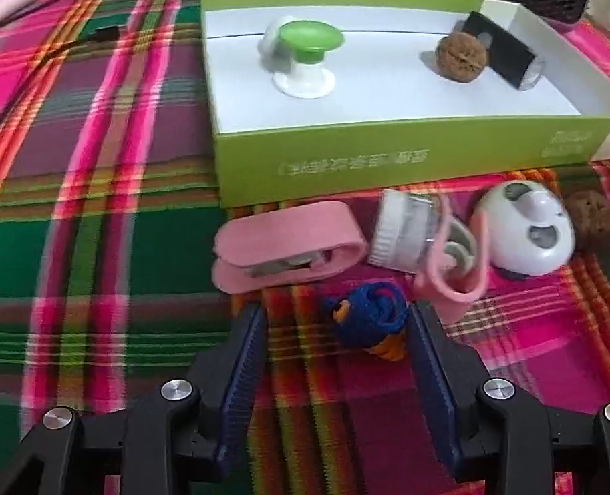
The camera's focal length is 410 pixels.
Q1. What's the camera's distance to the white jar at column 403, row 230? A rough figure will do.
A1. 127 mm.

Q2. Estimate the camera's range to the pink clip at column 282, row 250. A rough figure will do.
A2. 121 mm.

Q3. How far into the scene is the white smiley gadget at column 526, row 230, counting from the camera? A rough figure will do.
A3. 138 mm.

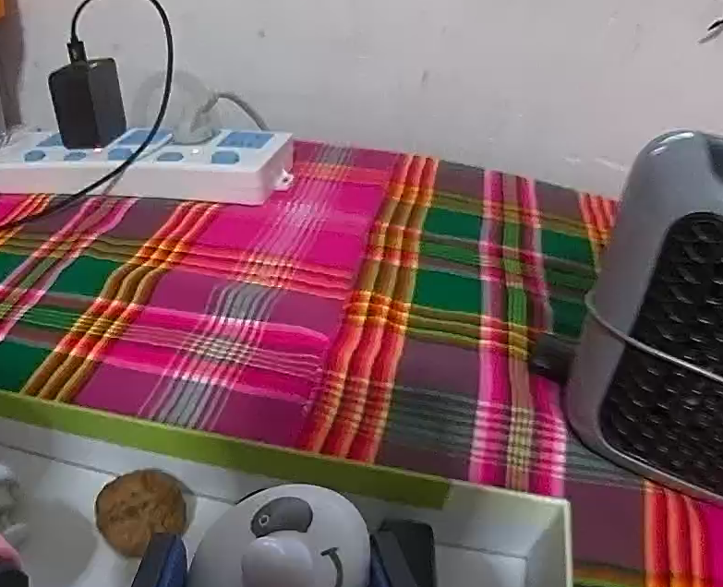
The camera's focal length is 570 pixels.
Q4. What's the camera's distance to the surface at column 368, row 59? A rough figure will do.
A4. 463 mm.

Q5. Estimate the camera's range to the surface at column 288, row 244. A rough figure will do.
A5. 325 mm.

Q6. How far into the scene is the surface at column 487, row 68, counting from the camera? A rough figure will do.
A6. 445 mm.

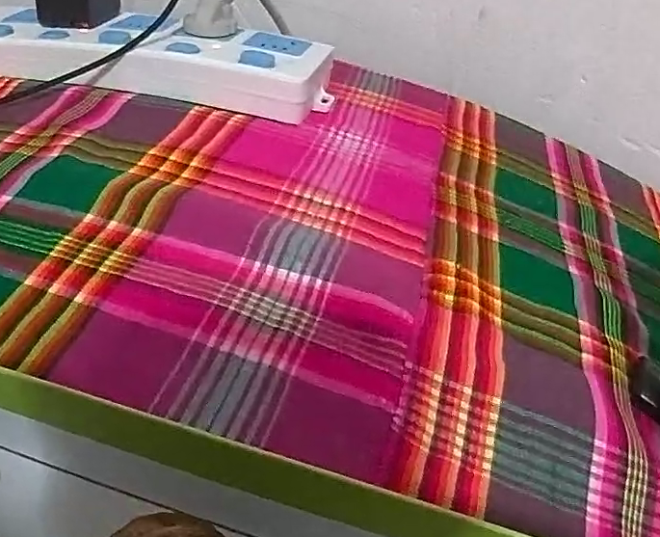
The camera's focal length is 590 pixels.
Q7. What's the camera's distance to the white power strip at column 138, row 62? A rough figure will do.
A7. 294 mm.

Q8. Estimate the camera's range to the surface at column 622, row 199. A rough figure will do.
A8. 343 mm.

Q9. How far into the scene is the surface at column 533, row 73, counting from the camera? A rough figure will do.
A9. 413 mm.

